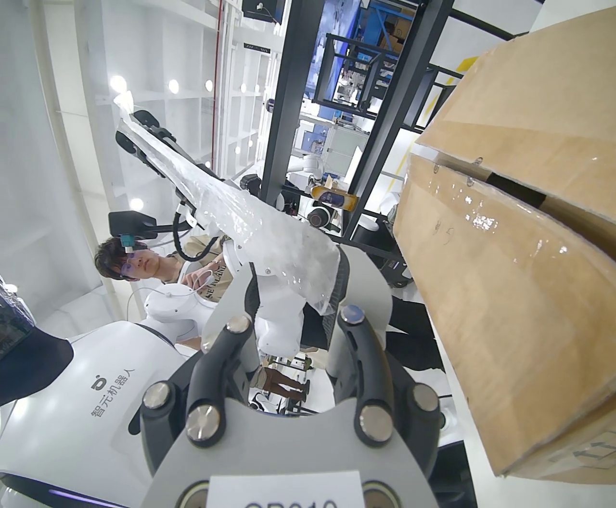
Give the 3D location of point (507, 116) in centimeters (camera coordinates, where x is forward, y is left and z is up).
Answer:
(15.0, -15.4, 10.6)

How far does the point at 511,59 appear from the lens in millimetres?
167

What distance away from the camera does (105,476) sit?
11.62 inches

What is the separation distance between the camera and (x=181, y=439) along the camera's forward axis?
0.056m

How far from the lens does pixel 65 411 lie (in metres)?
0.308

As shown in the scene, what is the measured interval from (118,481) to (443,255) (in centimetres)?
49.8

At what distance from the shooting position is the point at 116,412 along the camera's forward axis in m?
0.333

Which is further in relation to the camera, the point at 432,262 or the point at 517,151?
the point at 432,262

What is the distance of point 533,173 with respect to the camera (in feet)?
0.375

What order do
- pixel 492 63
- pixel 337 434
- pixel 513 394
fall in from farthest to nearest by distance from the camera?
pixel 492 63 > pixel 513 394 > pixel 337 434

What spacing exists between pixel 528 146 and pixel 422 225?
137 mm

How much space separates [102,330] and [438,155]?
0.614m

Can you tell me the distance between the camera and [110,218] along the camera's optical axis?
0.280 metres

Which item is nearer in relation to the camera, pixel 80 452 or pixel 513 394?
pixel 513 394

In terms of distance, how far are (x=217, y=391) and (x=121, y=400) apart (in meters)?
0.409

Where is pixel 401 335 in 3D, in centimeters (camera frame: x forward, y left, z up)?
(103.0, -46.3, -34.1)

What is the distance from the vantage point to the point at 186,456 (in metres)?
0.053
